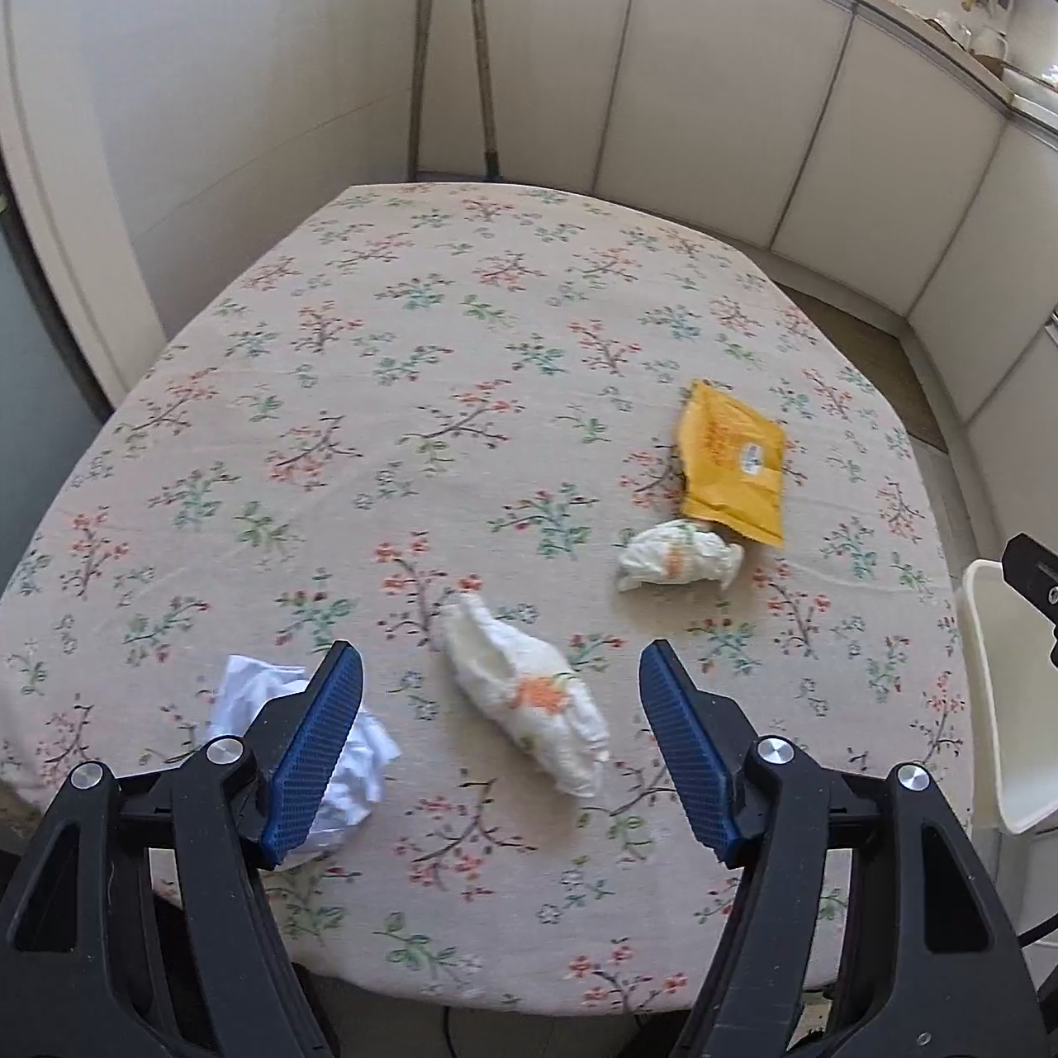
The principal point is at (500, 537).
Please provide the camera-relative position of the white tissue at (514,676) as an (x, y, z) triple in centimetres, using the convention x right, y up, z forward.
0.4, -5.9, 19.3
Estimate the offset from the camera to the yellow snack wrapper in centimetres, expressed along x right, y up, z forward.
13.6, 4.5, 28.2
